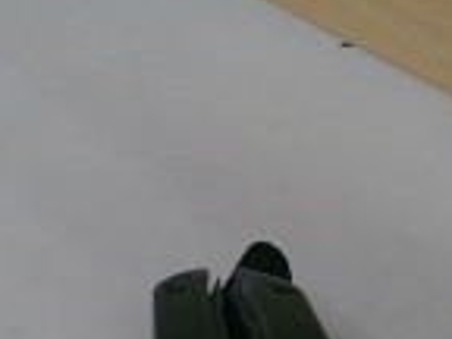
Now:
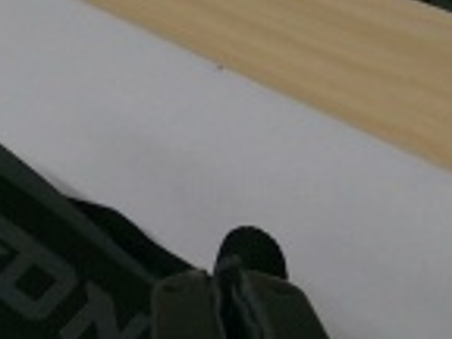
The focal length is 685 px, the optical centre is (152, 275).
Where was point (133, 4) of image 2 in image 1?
out of view
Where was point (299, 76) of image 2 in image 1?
out of view
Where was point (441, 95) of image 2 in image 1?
out of view
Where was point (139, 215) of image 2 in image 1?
out of view
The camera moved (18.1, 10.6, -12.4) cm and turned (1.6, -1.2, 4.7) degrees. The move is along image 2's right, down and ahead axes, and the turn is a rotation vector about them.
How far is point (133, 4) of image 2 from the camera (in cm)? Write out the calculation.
Same point in image 1: out of view, so can't triangulate
Estimated depth ≈ 30.1 cm
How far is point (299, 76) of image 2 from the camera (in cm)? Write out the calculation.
Same point in image 1: out of view, so can't triangulate
Estimated depth ≈ 26.2 cm
